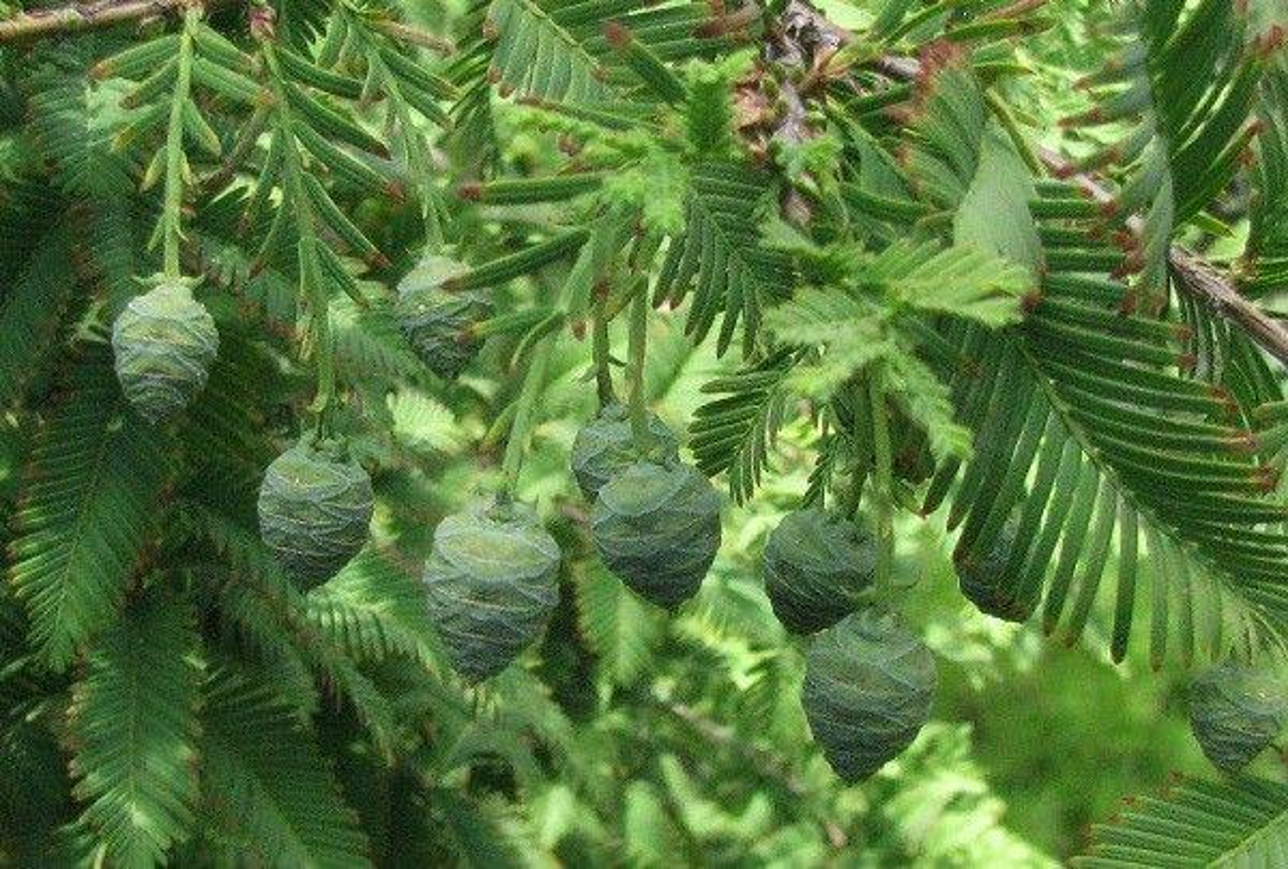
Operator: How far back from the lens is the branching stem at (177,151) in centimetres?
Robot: ~30.9cm
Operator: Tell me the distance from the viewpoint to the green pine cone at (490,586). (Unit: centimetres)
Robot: ~27.0cm
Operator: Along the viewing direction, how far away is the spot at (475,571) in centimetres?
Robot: ~27.1cm
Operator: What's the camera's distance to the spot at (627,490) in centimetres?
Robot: ~27.1cm
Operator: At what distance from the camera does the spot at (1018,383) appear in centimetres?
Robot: ~26.6cm
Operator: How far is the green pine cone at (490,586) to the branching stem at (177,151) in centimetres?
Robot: ~7.5cm
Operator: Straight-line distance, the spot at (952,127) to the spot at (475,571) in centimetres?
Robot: ~6.8cm
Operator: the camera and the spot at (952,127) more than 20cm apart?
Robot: Yes
